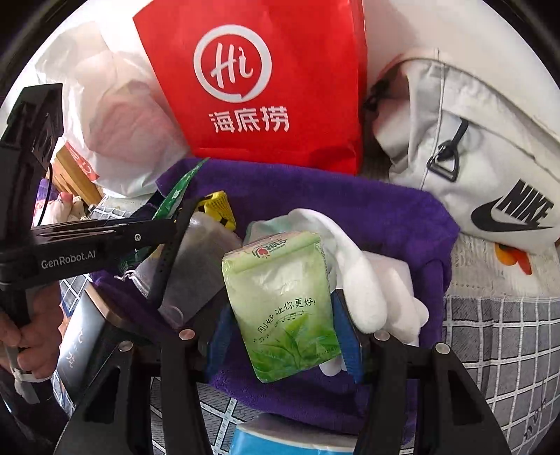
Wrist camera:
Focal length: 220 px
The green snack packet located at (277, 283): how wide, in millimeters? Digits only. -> 47
